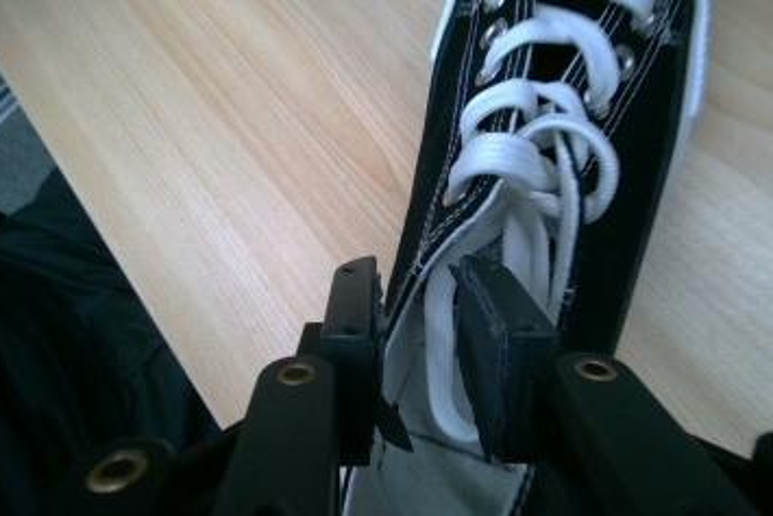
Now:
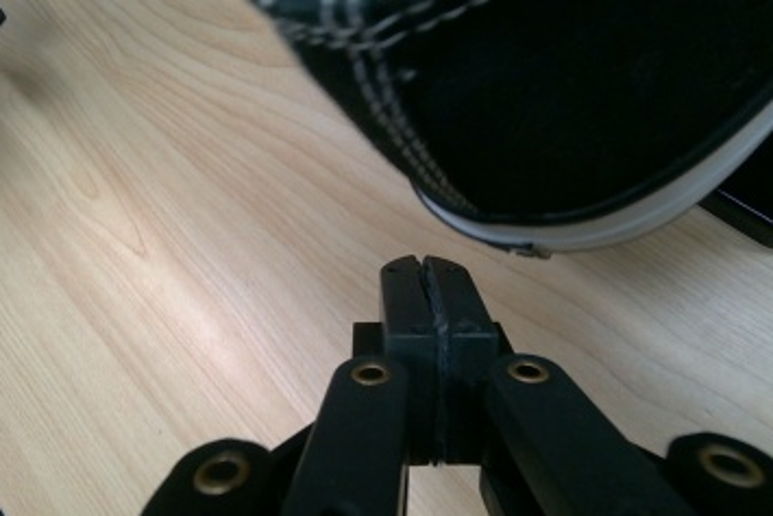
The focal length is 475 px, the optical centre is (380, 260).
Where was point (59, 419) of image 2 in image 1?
[139, 138]
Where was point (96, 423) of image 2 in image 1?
[173, 141]
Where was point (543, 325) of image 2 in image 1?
hidden
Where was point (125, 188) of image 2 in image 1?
out of view
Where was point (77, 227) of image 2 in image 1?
out of view
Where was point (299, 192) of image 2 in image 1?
out of view
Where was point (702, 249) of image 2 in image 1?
out of view
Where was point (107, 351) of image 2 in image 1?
[186, 80]
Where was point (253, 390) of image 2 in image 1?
[325, 111]
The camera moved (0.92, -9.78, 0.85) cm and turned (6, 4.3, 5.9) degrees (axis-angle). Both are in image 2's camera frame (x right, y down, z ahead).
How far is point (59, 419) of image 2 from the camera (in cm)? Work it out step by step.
In image 1: (139, 138)
Lens distortion: small
With the camera's turn undone = (139, 138) rotated by (-6, -4.3, -5.9) degrees = (88, 213)
Shift in y = 213 - 419 = -206 px
Pixels from centre = 213 - 260 = -47 px
Depth = (focal length · move down - pixels from centre · move ahead) / shift = (475 · (-9.78) - (-47) · 0.85) / (-206) = (-4645.5 - (-39.95)) / (-206) = -4605.55 / (-206) = 22.4 cm
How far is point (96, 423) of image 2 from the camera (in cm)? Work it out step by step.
In image 1: (173, 141)
Lens distortion: small
With the camera's turn undone = (173, 141) rotated by (-6, -4.3, -5.9) degrees = (124, 213)
Shift in y = 213 - 423 = -210 px
Pixels from centre = 213 - 260 = -47 px
Depth = (focal length · move down - pixels from centre · move ahead) / shift = (475 · (-9.78) - (-47) · 0.85) / (-210) = (-4645.5 - (-39.95)) / (-210) = -4605.55 / (-210) = 21.9 cm
